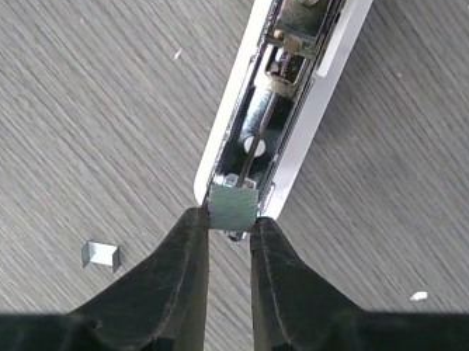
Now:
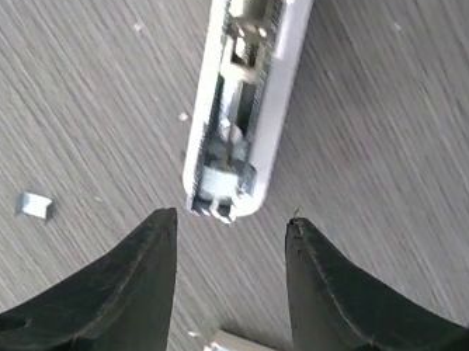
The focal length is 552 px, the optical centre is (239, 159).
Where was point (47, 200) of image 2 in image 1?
[112, 247]
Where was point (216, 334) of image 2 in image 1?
out of view
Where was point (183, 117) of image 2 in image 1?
hidden
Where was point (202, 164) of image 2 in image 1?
moved
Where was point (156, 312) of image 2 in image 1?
on the gripper
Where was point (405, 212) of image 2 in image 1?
out of view
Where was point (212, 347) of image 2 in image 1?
out of view
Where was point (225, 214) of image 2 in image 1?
moved
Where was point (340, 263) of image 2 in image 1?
on the gripper
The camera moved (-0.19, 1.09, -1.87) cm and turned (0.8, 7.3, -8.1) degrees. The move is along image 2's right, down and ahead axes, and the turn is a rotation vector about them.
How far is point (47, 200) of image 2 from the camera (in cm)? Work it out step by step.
Same point in image 1: (112, 247)
Lens distortion: small
With the camera's turn undone = (112, 247) rotated by (-0.8, -7.3, 8.1) degrees = (23, 234)
Disparity in y = 234 - 200 = 34 px
Pixels from centre = 234 - 159 = 75 px
Depth = (focal length × move down - pixels from centre × move ahead) / disparity = (552 × 1.09 - 75 × (-1.87)) / 34 = (601.68 - (-140.25)) / 34 = 741.93 / 34 = 21.8 cm
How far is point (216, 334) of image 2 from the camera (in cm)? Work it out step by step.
Same point in image 1: out of view, so can't triangulate
Estimated depth ≈ 22.6 cm
